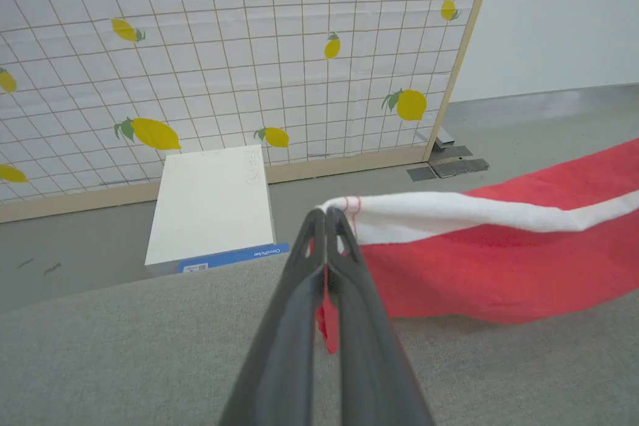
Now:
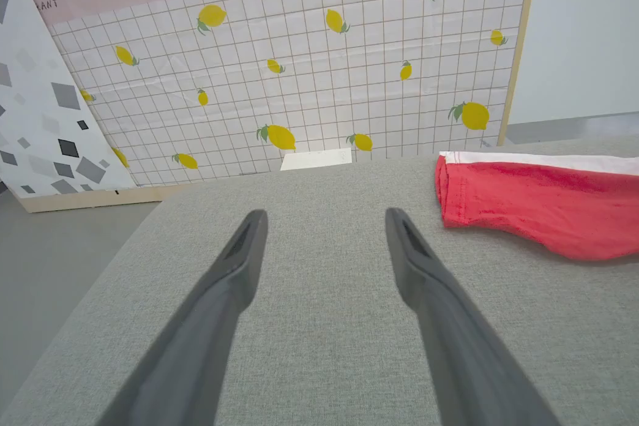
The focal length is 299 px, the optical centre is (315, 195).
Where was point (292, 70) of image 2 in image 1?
[158, 37]
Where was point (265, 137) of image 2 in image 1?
[130, 135]
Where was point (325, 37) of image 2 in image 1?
out of view
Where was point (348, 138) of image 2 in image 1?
[256, 133]
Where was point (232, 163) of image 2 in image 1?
[85, 171]
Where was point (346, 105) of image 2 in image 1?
[251, 91]
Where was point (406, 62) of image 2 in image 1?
[333, 35]
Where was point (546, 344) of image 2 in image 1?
out of view
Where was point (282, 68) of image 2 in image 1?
[140, 34]
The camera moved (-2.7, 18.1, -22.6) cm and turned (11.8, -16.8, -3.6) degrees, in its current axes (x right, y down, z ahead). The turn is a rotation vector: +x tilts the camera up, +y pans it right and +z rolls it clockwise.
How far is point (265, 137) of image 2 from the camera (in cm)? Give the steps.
Match in image 1: (130, 135)
Lens distortion: small
Without the rotation = (130, 135) rotated by (-11.8, 16.8, 3.6) degrees = (239, 194)
Shift in y = 194 − 137 = 57 px
Pixels from centre = 194 − 195 = -1 px
Depth = (focal length × move down − pixels from centre × move ahead) / shift = (299 × 18.1 − (-1) × (-22.6)) / 57 = (5411.9 − 22.6) / 57 = 5389.3 / 57 = 94.5 cm
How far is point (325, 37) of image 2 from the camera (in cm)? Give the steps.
Match in image 1: out of view, so can't triangulate
Estimated depth ≈ 78.0 cm
